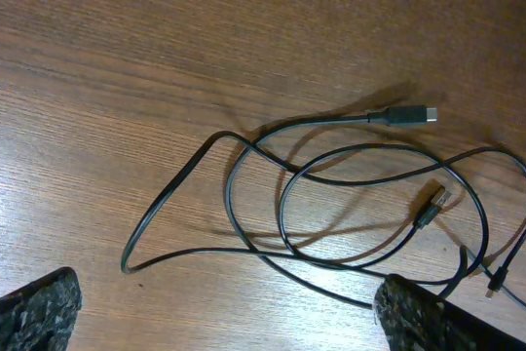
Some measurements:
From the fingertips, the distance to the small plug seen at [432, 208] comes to 20.6 cm.
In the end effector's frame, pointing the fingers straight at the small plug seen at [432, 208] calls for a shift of 14.9 cm to the right and 5.3 cm down.
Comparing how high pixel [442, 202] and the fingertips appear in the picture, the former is higher.
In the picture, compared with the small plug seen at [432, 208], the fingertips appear lower.
